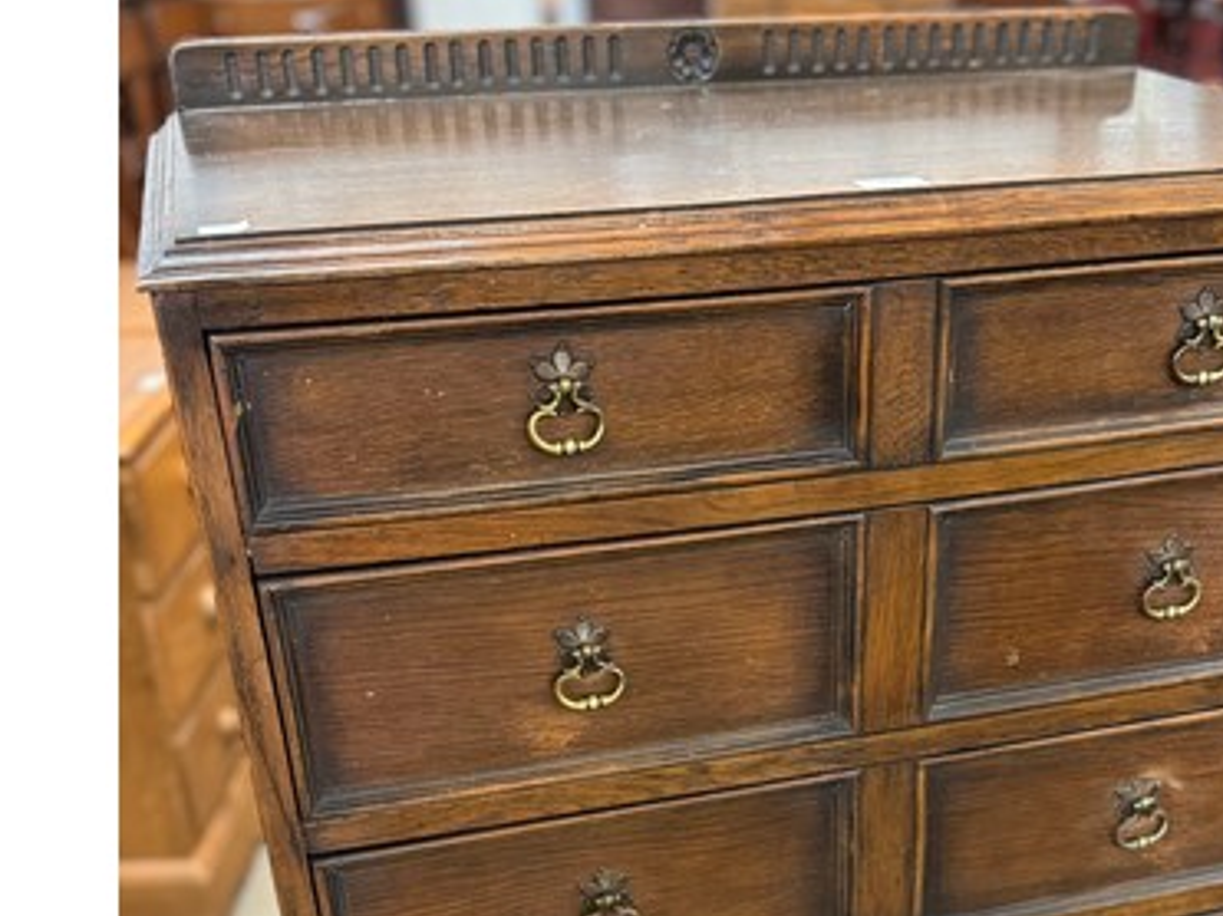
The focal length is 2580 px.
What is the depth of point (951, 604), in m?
1.736
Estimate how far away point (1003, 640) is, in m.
1.765
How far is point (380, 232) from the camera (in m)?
1.537
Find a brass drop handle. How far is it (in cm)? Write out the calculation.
Position in the image: (565, 403)
Edges: (558, 347), (565, 456)
Apparent size = √((565 − 558)² + (456 − 347)²) = 109 px
True size ≈ 6.7 cm
Depth = focal length × true size ÷ apparent size = 2580 × 6.7 ÷ 109 = 158.6 cm
